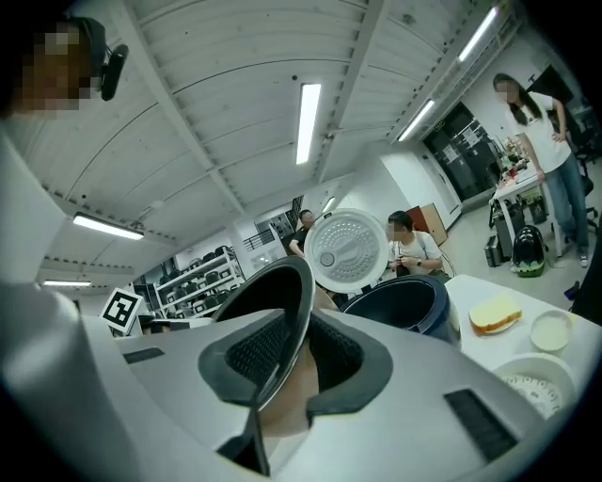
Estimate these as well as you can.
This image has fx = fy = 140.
| measured depth of the surface at 221,258 | 259 centimeters. |
| the surface at 374,161 depth | 291 centimeters. |
| estimated depth of the surface at 183,288 | 255 centimeters. |
| nearest to cam (the surface at 213,241|the surface at 195,289) | The surface at 195,289. |
| point-to-point distance the surface at 316,144–the surface at 303,183 | 120 centimeters. |
| deeper of the surface at 303,183 and the surface at 316,144 | The surface at 303,183. |
